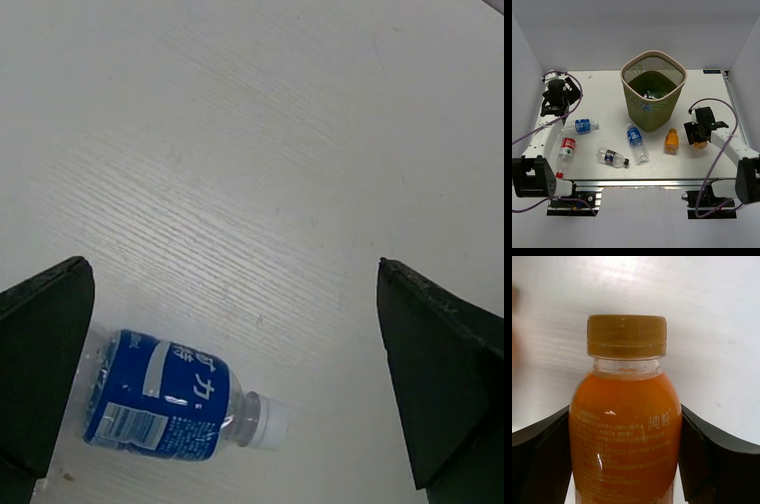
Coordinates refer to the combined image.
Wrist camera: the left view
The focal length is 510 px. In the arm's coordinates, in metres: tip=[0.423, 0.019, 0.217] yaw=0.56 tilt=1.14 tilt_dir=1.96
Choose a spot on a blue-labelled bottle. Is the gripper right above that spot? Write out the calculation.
Blue-labelled bottle: pixel (164, 400)
Going straight down, the gripper lands at: (141, 303)
Error right in the image ≈ 0.006 m
Error up in the image ≈ -0.054 m
Image right, in the arm's axes = (cos(yaw), sin(yaw)) = (cos(0.56), sin(0.56)) = (0.847, 0.531)
Image up, in the arm's axes = (-sin(yaw), cos(yaw)) = (-0.531, 0.847)
Move = error right × image right + error up × image up = 0.006 × (0.847, 0.531) + (-0.054) × (-0.531, 0.847) = (0.034, -0.043) m
Goal = tip + move = (0.423, 0.019) + (0.034, -0.043) = (0.457, -0.024) m
Length of the move = √(0.034² + (-0.043)²) = 0.055 m
Lined up (within 0.02 m)? 0.055 ≥ 0.02, so no
